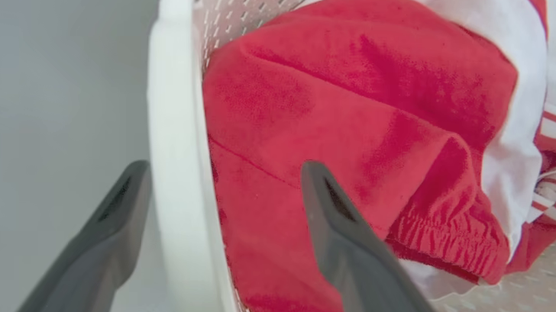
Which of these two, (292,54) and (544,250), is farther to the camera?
(544,250)

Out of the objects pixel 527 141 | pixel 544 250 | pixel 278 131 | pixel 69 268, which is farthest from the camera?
pixel 544 250

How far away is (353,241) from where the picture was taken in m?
0.080

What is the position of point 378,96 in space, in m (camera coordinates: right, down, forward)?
(0.042, -0.026, 0.169)

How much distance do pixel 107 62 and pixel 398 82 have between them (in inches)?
6.65

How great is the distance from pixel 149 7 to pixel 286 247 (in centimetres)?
17.2

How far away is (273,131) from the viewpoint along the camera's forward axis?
0.502 ft

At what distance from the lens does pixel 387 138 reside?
6.33 inches

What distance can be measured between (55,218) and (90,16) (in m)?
0.131

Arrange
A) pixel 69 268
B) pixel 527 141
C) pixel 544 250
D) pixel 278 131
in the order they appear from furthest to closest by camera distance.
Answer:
pixel 544 250
pixel 527 141
pixel 278 131
pixel 69 268

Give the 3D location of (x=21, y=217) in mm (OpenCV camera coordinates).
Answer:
(-161, 39, 212)

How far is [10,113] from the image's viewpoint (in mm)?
208

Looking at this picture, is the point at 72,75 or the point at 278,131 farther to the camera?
the point at 72,75

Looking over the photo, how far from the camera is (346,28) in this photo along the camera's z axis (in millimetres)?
159

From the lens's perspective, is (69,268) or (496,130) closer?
(69,268)

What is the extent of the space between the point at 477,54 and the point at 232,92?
10.3 centimetres

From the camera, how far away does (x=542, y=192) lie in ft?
0.789

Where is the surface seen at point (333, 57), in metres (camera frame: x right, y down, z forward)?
(0.022, -0.041, 0.159)

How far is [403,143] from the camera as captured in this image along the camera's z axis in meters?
0.161

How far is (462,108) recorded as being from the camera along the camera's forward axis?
6.82 inches

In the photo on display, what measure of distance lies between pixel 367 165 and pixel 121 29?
171 mm

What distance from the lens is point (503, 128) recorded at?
184 mm

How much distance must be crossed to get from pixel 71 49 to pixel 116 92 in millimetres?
39
